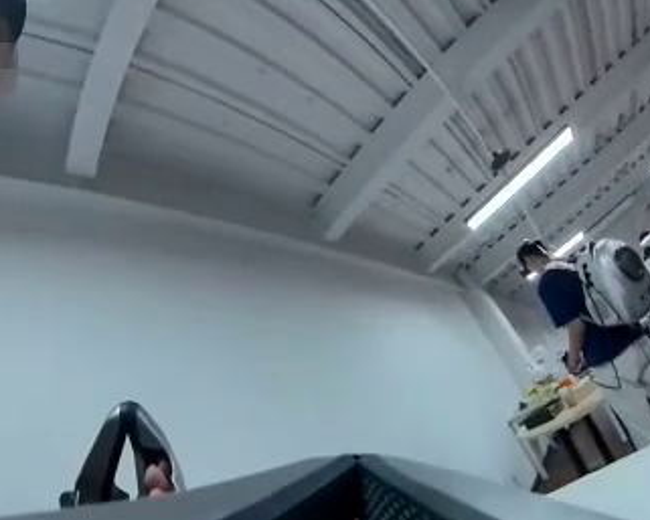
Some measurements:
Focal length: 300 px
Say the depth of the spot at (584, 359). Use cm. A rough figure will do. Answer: 122
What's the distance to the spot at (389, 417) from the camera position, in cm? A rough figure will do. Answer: 164
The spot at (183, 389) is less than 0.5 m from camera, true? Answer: No
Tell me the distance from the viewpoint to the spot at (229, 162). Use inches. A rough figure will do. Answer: 77
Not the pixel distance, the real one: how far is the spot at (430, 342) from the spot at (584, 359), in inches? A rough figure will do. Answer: 59
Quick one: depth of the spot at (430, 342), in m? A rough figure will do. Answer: 2.65
